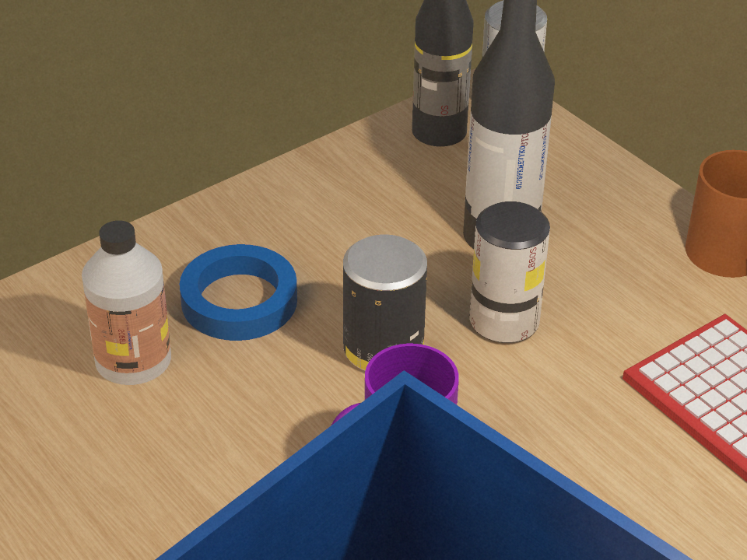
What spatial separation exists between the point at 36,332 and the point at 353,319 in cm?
30.4

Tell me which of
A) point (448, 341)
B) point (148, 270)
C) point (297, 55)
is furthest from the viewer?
point (297, 55)

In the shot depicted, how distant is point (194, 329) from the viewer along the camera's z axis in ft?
4.76

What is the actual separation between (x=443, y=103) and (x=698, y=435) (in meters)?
0.48

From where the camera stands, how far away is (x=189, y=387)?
139.3cm

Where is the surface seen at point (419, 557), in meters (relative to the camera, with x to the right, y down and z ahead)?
(0.035, 0.214, 1.195)

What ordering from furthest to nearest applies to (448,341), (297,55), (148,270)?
(297,55) > (448,341) > (148,270)

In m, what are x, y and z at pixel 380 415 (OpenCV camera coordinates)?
(0.005, 0.095, 1.084)

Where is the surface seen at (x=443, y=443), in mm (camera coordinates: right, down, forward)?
(50, 115, 1092)

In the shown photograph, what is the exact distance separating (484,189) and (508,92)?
0.12m

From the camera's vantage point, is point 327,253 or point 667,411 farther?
point 327,253

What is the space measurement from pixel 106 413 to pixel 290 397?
0.535 ft

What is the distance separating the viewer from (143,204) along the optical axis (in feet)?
8.79

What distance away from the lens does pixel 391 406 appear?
3.578 feet

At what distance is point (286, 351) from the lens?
143.0cm

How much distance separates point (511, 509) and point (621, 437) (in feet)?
1.00

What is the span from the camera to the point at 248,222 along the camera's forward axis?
5.147ft

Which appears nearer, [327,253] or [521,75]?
[521,75]

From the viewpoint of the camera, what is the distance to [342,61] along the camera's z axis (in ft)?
9.90

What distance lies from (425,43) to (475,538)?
635 millimetres

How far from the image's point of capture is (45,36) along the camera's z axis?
121.06 inches

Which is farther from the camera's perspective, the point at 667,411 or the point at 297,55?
the point at 297,55

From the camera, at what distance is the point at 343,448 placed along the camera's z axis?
1067mm
